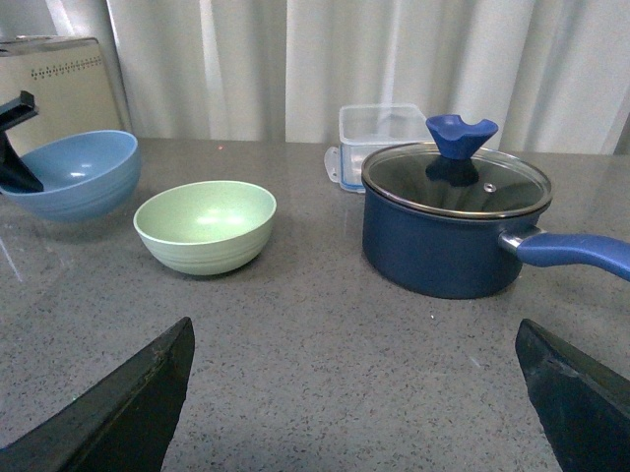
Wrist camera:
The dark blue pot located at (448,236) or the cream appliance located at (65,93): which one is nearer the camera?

The dark blue pot.

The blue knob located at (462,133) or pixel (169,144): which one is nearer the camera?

The blue knob located at (462,133).

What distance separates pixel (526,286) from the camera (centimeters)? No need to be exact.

37 centimeters.

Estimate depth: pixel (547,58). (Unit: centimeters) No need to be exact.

66 centimeters.

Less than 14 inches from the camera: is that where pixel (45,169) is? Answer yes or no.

No.

